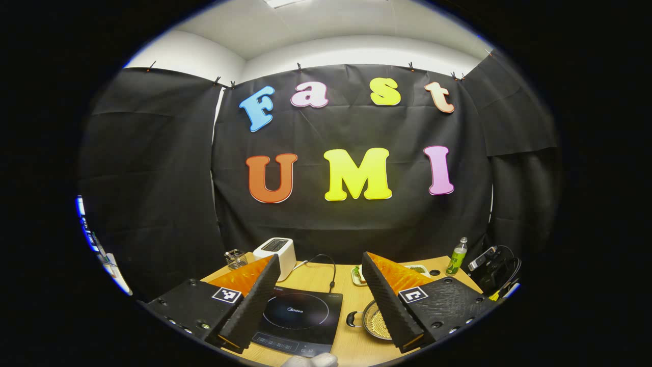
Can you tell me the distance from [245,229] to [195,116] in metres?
0.909

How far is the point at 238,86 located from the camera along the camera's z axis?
0.938m

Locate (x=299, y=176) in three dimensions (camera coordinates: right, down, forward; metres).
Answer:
(-0.137, -0.057, 0.885)

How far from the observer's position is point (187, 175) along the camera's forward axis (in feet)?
2.318

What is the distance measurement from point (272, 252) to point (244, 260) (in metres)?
0.236

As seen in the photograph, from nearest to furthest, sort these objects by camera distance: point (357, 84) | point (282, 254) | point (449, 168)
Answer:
point (282, 254) < point (449, 168) < point (357, 84)

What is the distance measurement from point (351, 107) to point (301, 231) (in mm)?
855

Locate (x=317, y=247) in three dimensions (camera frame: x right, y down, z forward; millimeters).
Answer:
(-40, 398, 864)

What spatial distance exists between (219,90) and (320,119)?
870 mm

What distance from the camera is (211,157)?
36.37 inches

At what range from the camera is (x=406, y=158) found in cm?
79.3

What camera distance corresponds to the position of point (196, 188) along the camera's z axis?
30.03 inches

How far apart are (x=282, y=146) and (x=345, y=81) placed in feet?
2.048

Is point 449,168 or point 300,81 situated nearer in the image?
point 449,168

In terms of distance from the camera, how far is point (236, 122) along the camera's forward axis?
92.4cm

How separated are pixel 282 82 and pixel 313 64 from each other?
1.003 ft

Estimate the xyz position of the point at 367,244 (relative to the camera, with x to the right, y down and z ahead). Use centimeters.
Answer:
(23.9, 37.1, 82.4)

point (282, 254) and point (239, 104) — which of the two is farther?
point (239, 104)

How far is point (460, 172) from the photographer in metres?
0.715

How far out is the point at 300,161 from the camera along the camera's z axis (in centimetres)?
88.6

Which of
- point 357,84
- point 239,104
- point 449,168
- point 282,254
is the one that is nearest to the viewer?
point 282,254

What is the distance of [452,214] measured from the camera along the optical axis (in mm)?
729
